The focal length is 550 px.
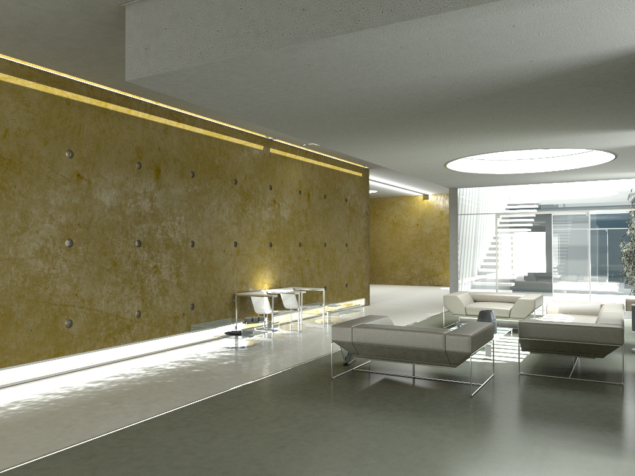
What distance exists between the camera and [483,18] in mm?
3149

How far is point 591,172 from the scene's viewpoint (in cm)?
966

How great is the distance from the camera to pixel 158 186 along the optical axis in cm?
733

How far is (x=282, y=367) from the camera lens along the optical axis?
6.41 meters

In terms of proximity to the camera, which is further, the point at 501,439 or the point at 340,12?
the point at 501,439

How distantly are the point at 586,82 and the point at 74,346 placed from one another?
18.9 feet

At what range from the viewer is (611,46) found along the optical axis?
3582 mm

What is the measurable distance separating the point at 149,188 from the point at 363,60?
4.23 meters

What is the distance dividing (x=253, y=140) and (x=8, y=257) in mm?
4598

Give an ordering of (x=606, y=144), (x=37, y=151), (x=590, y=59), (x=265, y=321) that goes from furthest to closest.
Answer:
1. (x=265, y=321)
2. (x=606, y=144)
3. (x=37, y=151)
4. (x=590, y=59)

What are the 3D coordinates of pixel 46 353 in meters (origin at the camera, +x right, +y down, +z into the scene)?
(-2.90, 1.24, 5.90)

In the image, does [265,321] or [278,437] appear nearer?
[278,437]

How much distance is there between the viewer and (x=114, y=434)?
410 centimetres

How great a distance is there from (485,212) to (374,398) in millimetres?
7650

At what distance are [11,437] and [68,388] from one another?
143 cm

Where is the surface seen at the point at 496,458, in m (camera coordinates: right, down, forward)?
(1.18, 1.45, 3.63)

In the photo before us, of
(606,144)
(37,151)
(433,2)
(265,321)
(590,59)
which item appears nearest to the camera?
(433,2)

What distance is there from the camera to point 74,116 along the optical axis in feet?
20.4

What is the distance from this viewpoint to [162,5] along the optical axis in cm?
412

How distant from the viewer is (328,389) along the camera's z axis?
5.40 metres

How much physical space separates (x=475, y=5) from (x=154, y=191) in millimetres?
5276

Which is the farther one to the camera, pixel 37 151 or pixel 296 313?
pixel 296 313

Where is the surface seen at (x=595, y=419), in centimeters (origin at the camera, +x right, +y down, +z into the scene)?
(224, 147, 444)
